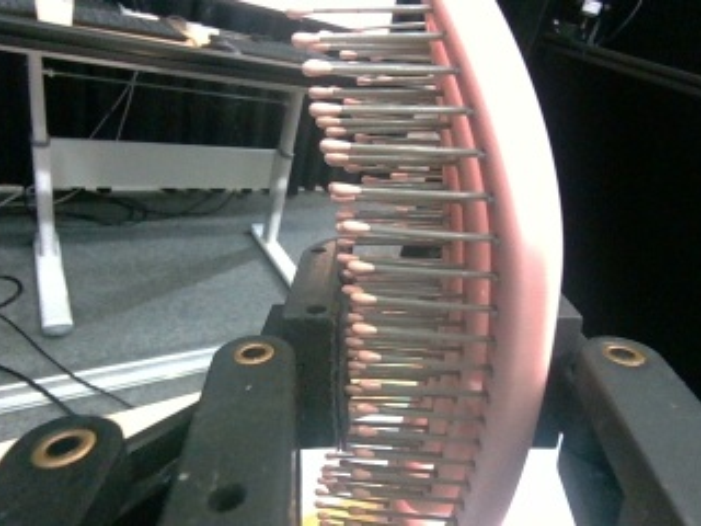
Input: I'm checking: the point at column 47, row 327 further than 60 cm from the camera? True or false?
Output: true
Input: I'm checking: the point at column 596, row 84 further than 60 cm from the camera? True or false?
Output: true
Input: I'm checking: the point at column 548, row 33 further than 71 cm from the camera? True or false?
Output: true
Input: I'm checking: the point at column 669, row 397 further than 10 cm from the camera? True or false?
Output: false
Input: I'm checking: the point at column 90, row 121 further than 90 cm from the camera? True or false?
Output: true
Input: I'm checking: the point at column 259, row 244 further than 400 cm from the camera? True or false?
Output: false
